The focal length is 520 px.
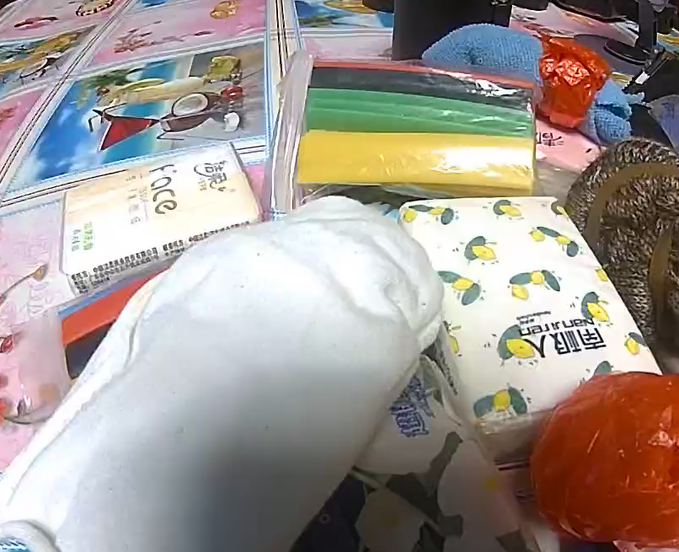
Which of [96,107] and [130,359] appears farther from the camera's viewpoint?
[96,107]

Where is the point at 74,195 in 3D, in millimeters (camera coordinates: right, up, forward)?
(-96, 34, 172)

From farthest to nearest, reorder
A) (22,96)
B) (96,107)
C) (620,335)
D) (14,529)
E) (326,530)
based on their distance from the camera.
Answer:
1. (22,96)
2. (96,107)
3. (620,335)
4. (326,530)
5. (14,529)

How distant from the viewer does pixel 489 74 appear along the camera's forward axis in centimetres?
18.3

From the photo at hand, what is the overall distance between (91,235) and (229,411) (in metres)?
0.102

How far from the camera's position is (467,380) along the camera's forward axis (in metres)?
0.111

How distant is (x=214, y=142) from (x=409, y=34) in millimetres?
110

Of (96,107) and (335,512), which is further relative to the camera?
(96,107)

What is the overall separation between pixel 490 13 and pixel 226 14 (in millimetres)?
232

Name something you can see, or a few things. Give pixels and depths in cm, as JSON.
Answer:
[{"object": "floral tissue pack", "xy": [426, 533], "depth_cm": 8.3}, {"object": "lemon-print tissue pack", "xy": [521, 297], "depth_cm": 12.4}, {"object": "orange plastic bag", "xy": [672, 458], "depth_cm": 7.2}, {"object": "white rolled cloth", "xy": [217, 424], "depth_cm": 7.9}]

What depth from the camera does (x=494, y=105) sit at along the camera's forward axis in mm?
165

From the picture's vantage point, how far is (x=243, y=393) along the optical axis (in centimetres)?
8.4

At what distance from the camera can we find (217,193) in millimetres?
166

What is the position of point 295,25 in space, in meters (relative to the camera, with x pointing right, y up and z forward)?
(-0.031, 0.178, 0.334)

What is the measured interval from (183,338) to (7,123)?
0.918 feet

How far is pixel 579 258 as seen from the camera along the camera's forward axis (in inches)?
5.30

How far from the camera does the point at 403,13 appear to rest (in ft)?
0.777

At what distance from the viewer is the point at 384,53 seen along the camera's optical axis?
0.294 m
